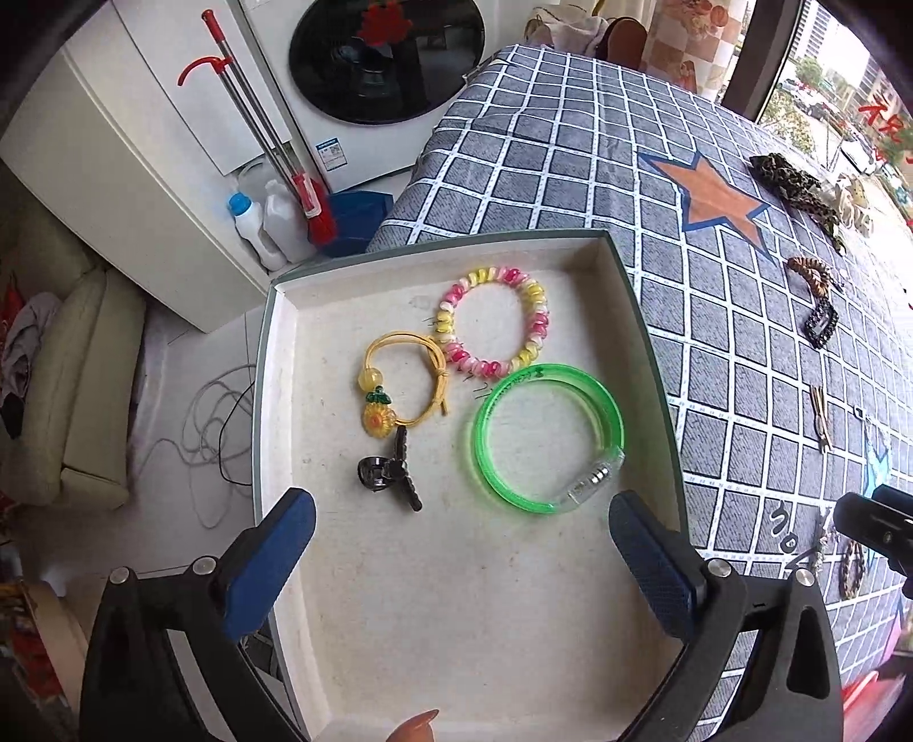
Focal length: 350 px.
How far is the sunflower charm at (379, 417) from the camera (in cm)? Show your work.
Actual span ≈ 2.8 cm
Edge pixels: (379, 386), (379, 438)
Span in the image = 438 − 386 = 52 px
Distance = focal length × actual span ÷ span in the image = 350 × 2.8 ÷ 52 = 18.8 cm
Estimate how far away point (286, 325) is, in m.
0.208
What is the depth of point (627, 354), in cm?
18.3
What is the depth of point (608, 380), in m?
0.188
